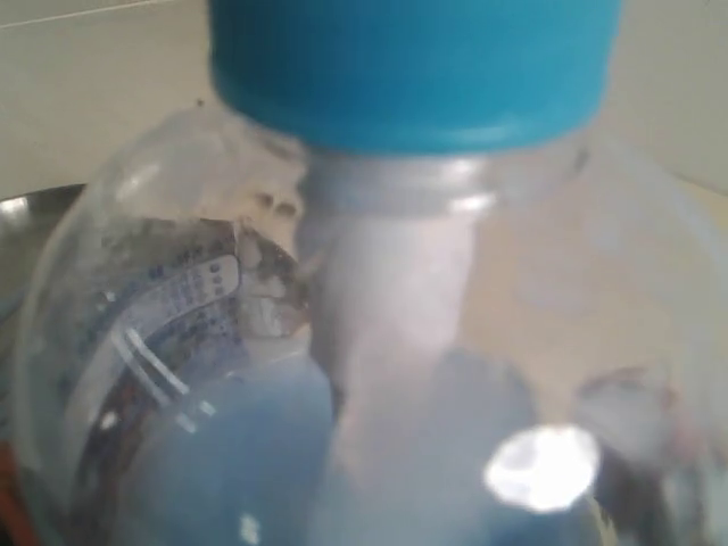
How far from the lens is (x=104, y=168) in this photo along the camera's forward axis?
42.9cm

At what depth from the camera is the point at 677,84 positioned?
0.407 meters

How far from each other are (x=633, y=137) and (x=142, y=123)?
16.15 inches

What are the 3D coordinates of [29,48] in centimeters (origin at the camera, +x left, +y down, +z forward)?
(37.2, -22.7, 63.3)

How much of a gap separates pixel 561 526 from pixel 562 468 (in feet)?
0.038

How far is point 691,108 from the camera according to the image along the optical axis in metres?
0.407

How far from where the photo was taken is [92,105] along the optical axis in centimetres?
52.2

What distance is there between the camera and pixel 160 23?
28.35 inches

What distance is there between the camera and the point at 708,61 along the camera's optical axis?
0.386 metres

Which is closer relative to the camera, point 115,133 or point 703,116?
point 703,116

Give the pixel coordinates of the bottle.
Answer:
(206,364)

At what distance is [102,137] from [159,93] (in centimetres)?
9.8

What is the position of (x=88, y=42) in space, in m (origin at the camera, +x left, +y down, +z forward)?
(0.317, -0.241, 0.655)

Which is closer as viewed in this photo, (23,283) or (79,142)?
(23,283)

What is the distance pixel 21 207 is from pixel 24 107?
197 millimetres

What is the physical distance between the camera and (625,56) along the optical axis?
426 mm

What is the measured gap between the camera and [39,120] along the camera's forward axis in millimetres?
494
